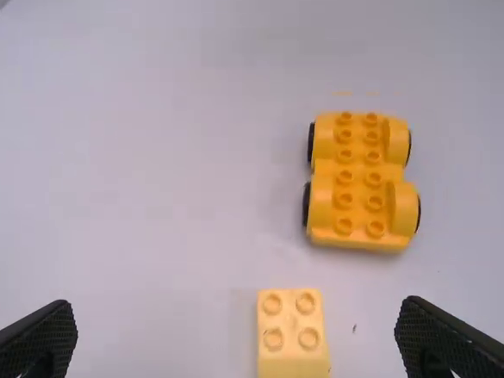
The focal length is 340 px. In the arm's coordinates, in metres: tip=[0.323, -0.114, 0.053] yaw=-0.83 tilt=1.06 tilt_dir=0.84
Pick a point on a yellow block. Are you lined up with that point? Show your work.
Yellow block: pixel (294, 368)
Where the gripper would land, going straight down: (264, 356)
Error right in the picture ≈ 0.012 m
Error up in the picture ≈ -0.004 m
Picture right, in the arm's axes = (cos(yaw), sin(yaw)) = (cos(-0.83), sin(-0.83)) = (0.675, -0.738)
Picture up, in the arm's axes = (-sin(yaw), cos(yaw)) = (0.738, 0.675)
Move = error right * picture right + error up * picture up = 0.012 * (0.675, -0.738) + (-0.004) * (0.738, 0.675) = (0.005, -0.012) m
Goal = tip + move = (0.323, -0.114) + (0.005, -0.012) = (0.328, -0.126) m
Length of the move = sqrt(0.005^2 + (-0.012)^2) = 0.013 m
Lined up (within 0.02 m)? 0.013 < 0.02, so yes
